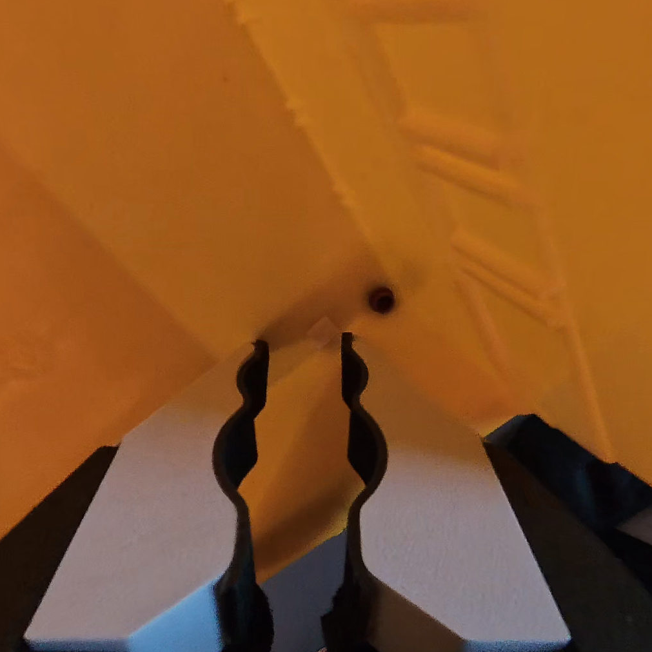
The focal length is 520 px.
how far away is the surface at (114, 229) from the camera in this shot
~5.0 inches
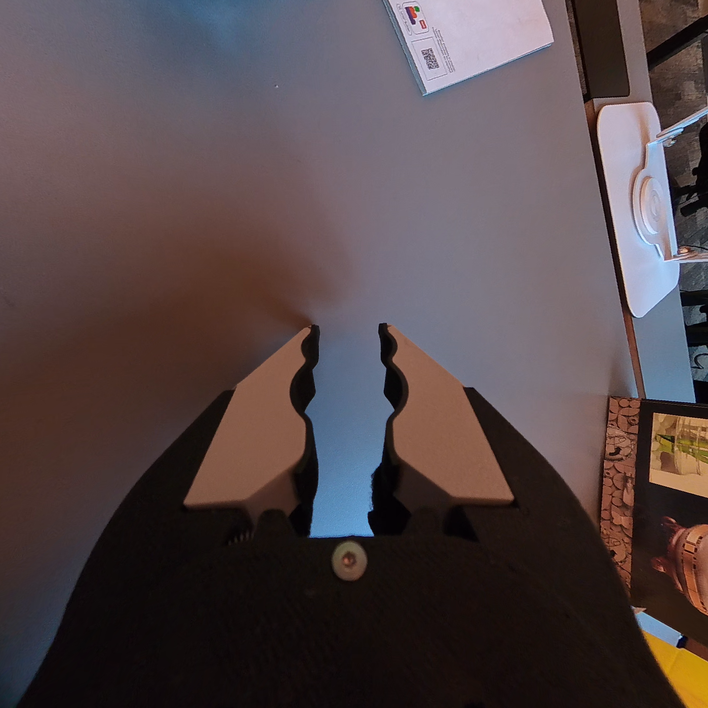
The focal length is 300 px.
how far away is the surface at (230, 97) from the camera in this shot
~5.3 inches
